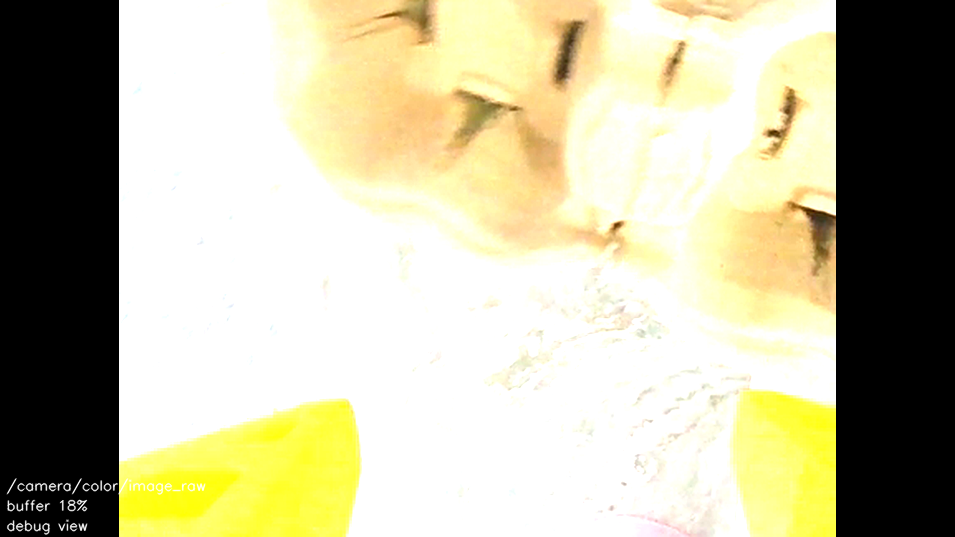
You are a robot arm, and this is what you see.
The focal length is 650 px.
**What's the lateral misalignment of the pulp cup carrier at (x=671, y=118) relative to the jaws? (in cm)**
right: 2.8

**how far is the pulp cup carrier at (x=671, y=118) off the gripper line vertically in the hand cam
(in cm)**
up: 2.4

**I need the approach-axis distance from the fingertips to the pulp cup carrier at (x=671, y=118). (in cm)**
6.7

